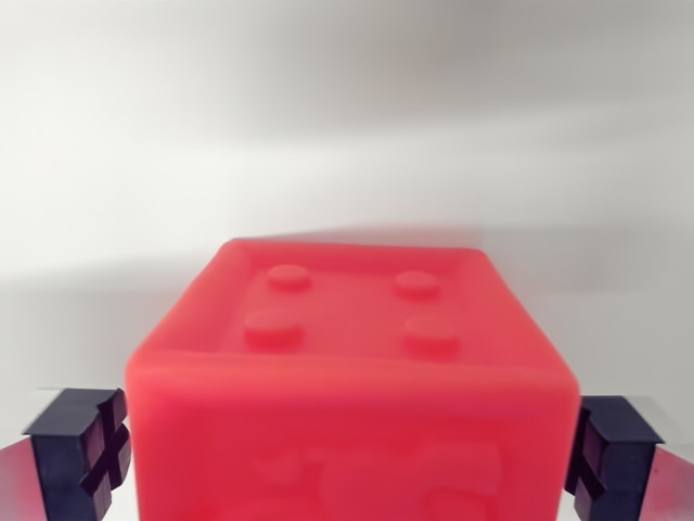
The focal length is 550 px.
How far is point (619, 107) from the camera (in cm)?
10.7
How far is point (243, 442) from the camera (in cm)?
7.0
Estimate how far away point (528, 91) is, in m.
0.11
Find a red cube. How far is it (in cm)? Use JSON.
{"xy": [321, 382], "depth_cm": 6.8}
